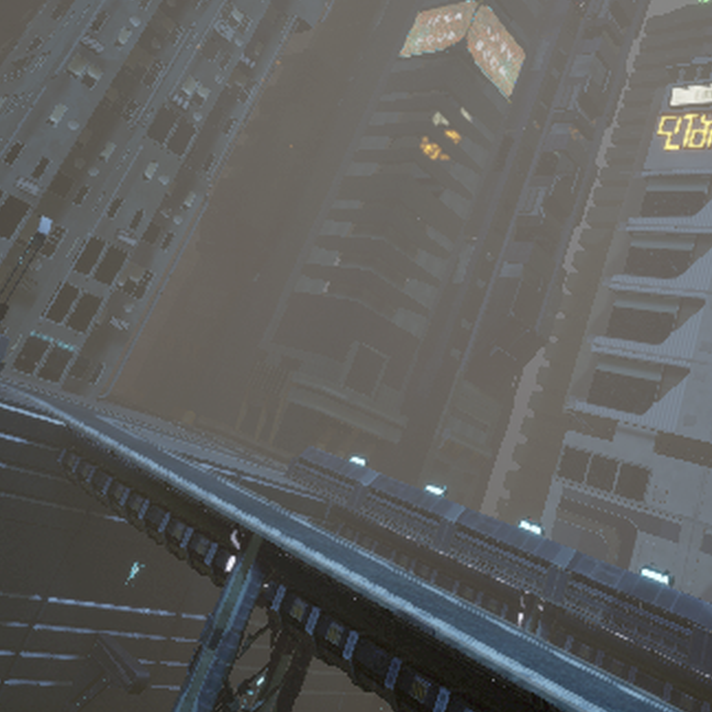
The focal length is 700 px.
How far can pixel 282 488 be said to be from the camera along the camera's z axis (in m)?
37.1

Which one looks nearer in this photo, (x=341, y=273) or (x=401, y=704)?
(x=401, y=704)

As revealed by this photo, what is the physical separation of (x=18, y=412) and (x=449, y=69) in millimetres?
47342

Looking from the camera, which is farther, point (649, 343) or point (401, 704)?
point (649, 343)

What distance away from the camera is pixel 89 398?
152 ft

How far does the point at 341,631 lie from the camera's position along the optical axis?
56.8 feet

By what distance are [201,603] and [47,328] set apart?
17.6m

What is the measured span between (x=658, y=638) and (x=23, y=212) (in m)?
36.8

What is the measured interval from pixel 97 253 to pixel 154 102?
10086 millimetres

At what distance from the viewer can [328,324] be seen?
59256mm

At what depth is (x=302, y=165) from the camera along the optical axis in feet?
215

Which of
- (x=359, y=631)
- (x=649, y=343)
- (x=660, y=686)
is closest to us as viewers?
(x=359, y=631)

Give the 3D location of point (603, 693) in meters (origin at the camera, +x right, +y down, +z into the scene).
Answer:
(4.93, 6.40, 14.63)

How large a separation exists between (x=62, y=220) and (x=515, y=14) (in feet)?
155

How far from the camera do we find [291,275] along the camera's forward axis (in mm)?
64363

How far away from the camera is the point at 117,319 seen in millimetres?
46025

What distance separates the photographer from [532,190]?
2518 inches

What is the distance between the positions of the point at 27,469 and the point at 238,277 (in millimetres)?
36840

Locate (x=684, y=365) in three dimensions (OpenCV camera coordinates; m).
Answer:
(26.35, 0.69, 54.17)

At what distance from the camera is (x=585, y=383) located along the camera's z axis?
2491 inches

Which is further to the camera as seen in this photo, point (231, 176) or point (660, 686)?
point (231, 176)

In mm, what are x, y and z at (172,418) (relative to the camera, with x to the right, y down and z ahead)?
(-14333, 4293, 61947)

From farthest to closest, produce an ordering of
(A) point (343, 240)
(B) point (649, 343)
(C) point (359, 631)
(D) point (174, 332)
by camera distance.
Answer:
(D) point (174, 332), (A) point (343, 240), (B) point (649, 343), (C) point (359, 631)
